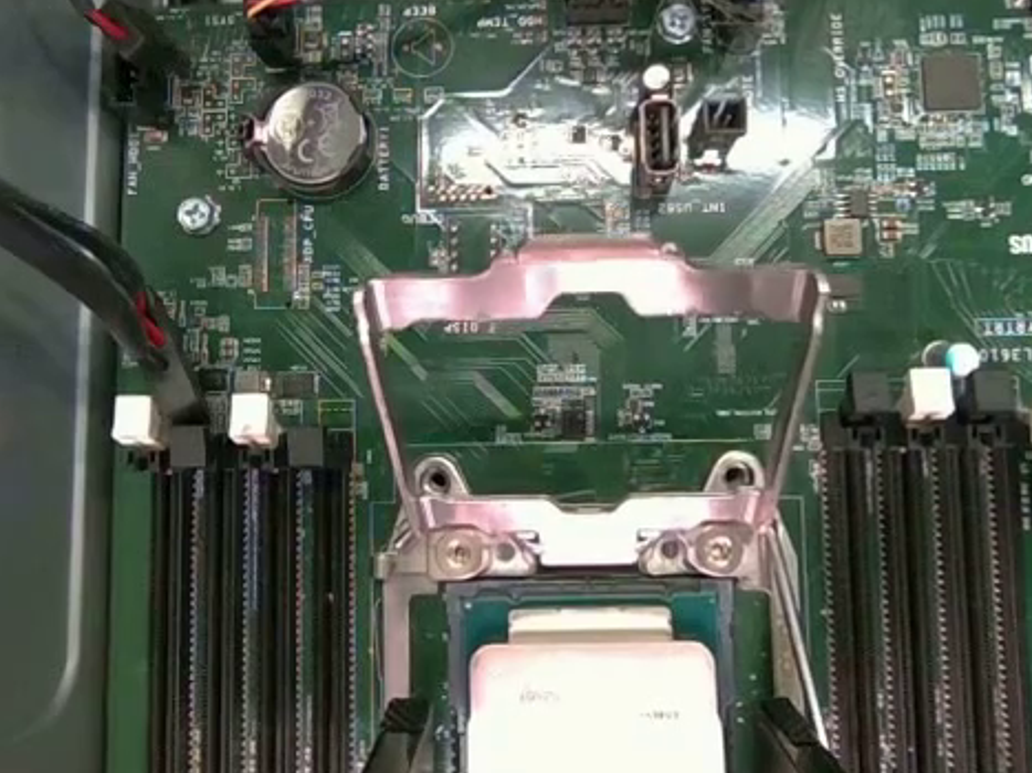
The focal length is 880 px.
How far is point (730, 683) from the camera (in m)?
0.156
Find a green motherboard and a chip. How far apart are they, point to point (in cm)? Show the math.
Green motherboard: at (862, 138), depth ≈ 16.7 cm
Chip: at (951, 73), depth ≈ 16.7 cm
Difference in the image plane ≈ 2.1 cm
Depth difference = 16.7 − 16.7 = 0.0 cm
Straight-line distance = √(difference in the image plane² + depth difference²) = √(2.1² + 0.0²) = 2.1 cm
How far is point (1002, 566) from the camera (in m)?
0.153
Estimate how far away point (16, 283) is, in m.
0.144
